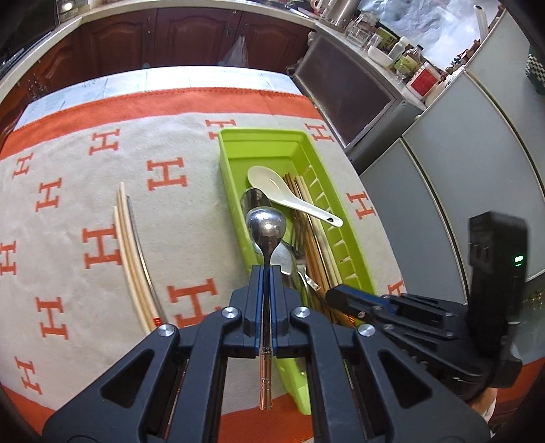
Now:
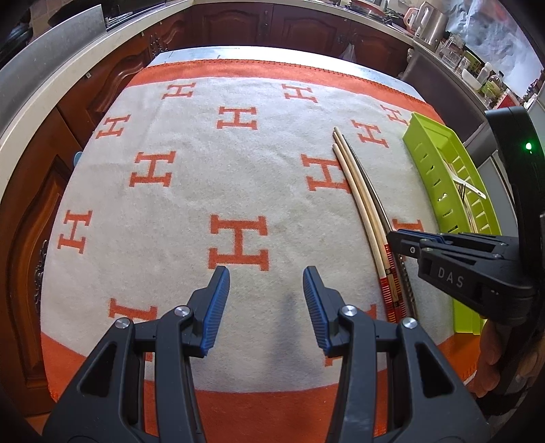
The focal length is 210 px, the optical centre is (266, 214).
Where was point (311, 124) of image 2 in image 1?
[100, 185]
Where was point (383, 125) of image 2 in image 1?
[194, 151]
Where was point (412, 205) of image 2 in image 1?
[202, 261]
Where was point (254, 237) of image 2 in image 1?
[57, 314]
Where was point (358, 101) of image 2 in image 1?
[173, 126]
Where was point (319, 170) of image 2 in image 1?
[95, 244]
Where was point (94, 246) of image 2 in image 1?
out of view
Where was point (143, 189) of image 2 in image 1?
[6, 277]
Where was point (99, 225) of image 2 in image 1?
out of view
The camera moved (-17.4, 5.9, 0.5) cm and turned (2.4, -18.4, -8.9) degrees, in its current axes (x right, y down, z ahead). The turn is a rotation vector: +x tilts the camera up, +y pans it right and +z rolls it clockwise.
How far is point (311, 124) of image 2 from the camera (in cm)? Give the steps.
Match in image 1: (100, 185)
Lens distortion: too large to triangulate
Depth by eye: about 23.4 cm
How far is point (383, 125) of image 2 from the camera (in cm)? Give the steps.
Match in image 1: (194, 151)
Lens distortion: too large to triangulate
Depth by eye: about 26.1 cm
